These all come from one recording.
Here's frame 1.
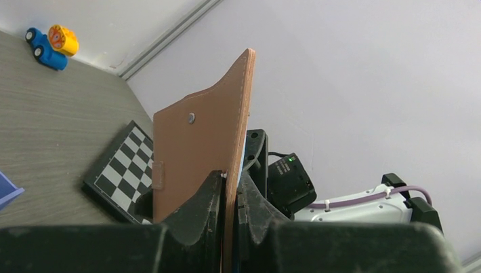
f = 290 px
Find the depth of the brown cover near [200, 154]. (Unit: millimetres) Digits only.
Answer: 166
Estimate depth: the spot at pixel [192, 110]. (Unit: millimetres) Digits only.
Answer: 179
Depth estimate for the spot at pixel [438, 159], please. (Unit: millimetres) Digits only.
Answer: 773
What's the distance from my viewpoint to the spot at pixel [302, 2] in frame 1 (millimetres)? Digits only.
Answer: 857
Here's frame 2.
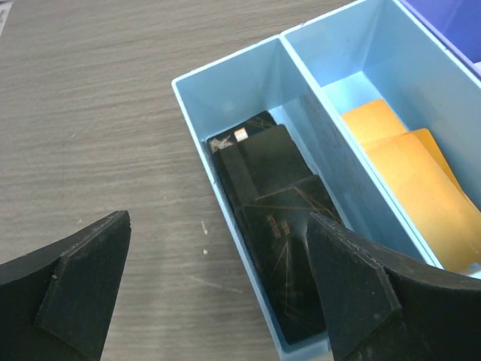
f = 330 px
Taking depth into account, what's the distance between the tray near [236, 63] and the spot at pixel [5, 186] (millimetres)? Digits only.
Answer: 227
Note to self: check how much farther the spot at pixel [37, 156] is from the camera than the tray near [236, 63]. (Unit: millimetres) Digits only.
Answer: 75
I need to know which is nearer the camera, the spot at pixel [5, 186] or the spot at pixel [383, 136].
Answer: spot at pixel [383, 136]
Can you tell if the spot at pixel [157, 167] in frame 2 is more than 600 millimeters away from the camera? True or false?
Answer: False.
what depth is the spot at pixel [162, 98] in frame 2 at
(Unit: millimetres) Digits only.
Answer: 289
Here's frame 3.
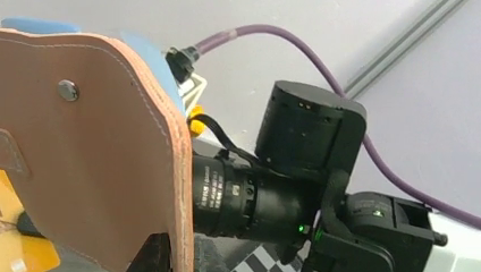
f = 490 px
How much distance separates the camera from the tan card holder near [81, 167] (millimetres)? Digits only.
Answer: 155
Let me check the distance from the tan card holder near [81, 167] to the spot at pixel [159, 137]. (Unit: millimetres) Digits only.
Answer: 50
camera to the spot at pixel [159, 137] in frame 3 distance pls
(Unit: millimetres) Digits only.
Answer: 118
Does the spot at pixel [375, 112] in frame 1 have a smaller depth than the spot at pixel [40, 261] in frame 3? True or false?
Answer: False.
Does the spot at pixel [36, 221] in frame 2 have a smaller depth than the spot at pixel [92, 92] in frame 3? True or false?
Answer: False.
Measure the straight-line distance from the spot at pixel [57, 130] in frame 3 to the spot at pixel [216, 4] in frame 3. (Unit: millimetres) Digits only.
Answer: 646
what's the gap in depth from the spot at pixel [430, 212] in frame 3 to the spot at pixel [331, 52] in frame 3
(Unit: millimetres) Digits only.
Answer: 585
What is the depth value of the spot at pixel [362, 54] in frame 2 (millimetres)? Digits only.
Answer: 246
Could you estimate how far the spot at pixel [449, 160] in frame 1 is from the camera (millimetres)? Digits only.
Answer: 768
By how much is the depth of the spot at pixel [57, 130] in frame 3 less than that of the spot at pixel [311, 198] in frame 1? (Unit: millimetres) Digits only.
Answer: 233
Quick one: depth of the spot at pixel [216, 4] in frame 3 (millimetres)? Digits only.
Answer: 767
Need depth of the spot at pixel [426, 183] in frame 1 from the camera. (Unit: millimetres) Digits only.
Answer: 774
